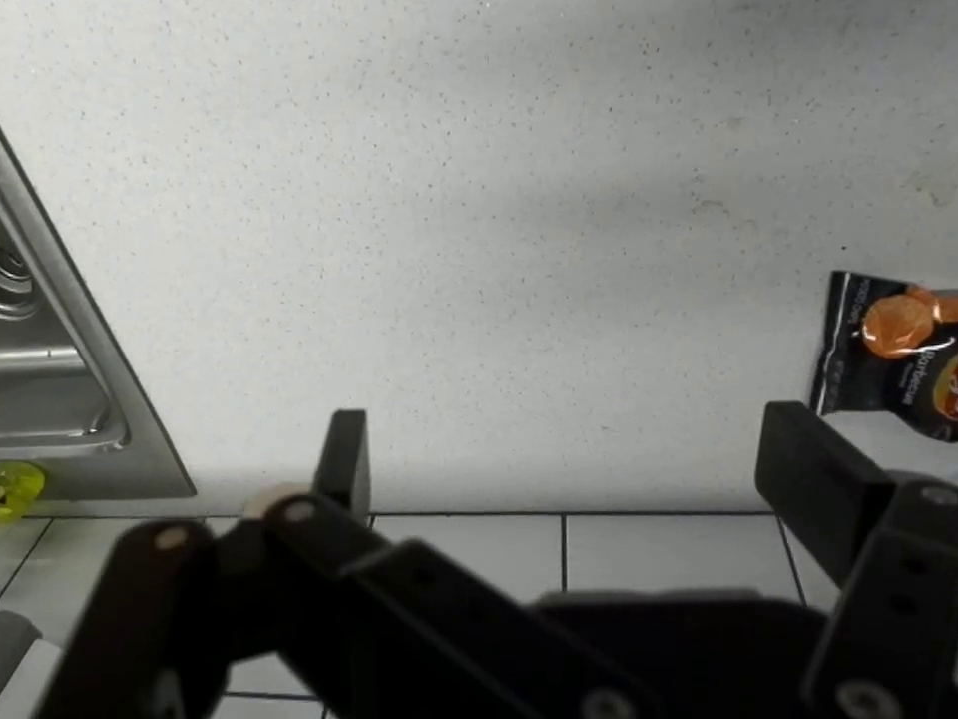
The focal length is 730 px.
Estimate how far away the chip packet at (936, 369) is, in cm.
54.0
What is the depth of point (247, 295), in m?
0.627
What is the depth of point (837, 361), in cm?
55.5
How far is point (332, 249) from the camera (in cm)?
58.6
